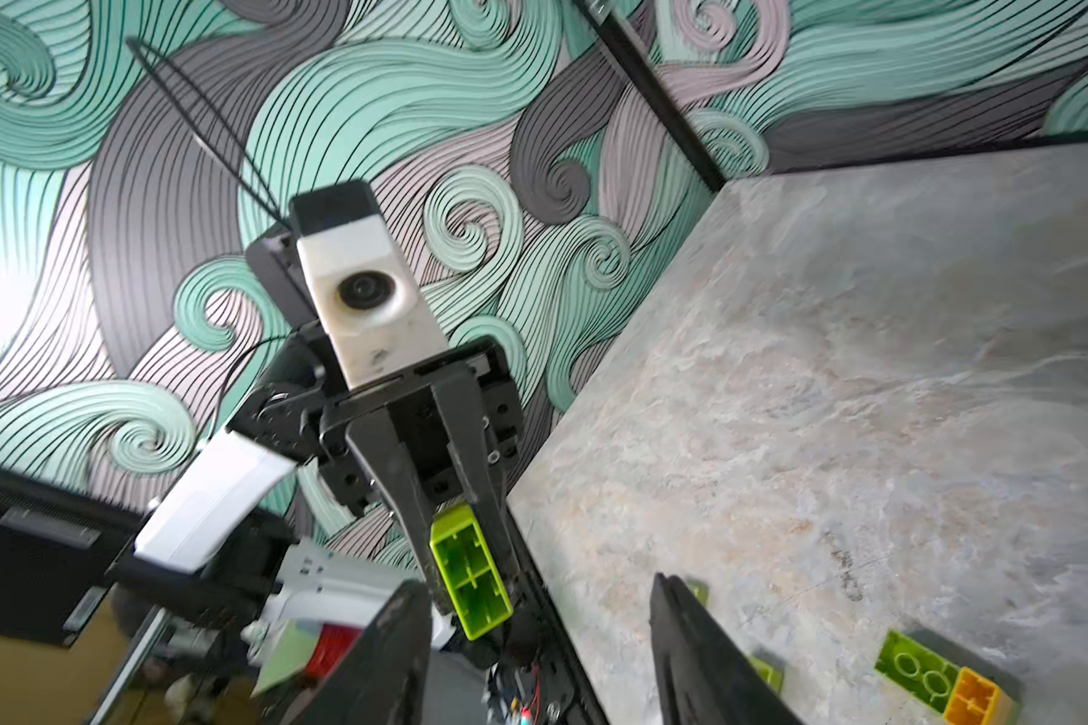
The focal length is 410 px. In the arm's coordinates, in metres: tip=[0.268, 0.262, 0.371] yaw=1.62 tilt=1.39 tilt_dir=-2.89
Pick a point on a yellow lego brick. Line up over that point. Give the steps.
Yellow lego brick: at (982, 709)
Spot straight below the gripper: below the image
Gap right in the image: about 0.029 m
Gap up in the image: about 0.021 m
Image right, in the arm's axes = (cos(yaw), sin(yaw)) = (cos(1.62), sin(1.62)) = (-0.049, 0.999)
Image up, in the arm's axes = (-sin(yaw), cos(yaw)) = (-0.999, -0.049)
Move = gap right * image right + gap up * image up = 0.029 * (-0.049, 0.999) + 0.021 * (-0.999, -0.049) = (-0.022, 0.028) m
Goal = tip + move = (0.268, 0.262) + (-0.022, 0.028) = (0.246, 0.290) m
Length of the move = sqrt((-0.022)^2 + 0.028^2) = 0.036 m
Lined up already (within 0.02 m)? 0.036 >= 0.02, so no
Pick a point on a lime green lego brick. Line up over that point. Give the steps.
Lime green lego brick: at (465, 563)
Spot straight below the gripper: below the image
Gap right in the image: about -0.050 m
Gap up in the image: about 0.028 m
Image right, in the arm's axes = (cos(yaw), sin(yaw)) = (cos(1.62), sin(1.62)) = (-0.049, 0.999)
Image up, in the arm's axes = (-sin(yaw), cos(yaw)) = (-0.999, -0.049)
Move = gap right * image right + gap up * image up = -0.050 * (-0.049, 0.999) + 0.028 * (-0.999, -0.049) = (-0.026, -0.051) m
Goal = tip + move = (0.268, 0.262) + (-0.026, -0.051) = (0.242, 0.211) m
Length of the move = sqrt((-0.026)^2 + (-0.051)^2) = 0.057 m
Lined up already (within 0.02 m)? 0.057 >= 0.02, so no
